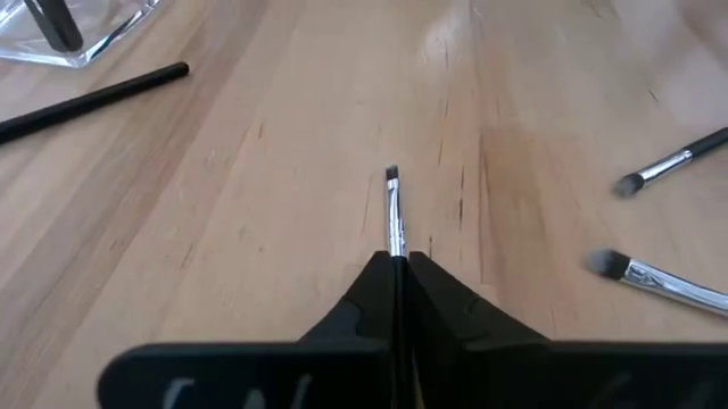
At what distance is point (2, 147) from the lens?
146mm

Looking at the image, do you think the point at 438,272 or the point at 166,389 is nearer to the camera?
the point at 166,389

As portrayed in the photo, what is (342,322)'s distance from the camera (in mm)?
66

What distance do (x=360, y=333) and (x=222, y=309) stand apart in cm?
6.7

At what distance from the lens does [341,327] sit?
6.3 cm

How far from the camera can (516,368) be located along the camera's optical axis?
4.2 cm

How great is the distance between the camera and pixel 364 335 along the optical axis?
6.1cm

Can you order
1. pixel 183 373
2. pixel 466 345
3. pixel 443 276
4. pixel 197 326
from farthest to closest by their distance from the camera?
pixel 197 326
pixel 443 276
pixel 466 345
pixel 183 373

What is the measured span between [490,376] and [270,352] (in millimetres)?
31

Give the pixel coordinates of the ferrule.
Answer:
[397, 252]

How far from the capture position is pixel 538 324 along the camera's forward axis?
110 millimetres

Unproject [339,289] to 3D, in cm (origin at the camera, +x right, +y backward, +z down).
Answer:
(-0.9, -11.6, 2.6)

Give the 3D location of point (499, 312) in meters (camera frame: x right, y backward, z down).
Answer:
(0.025, -0.069, 0.020)

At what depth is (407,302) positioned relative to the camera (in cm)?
9.3

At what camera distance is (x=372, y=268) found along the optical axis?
0.092 metres

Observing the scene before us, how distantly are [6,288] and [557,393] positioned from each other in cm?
15.4

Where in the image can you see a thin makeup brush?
(394,216)

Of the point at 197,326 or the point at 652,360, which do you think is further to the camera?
the point at 197,326
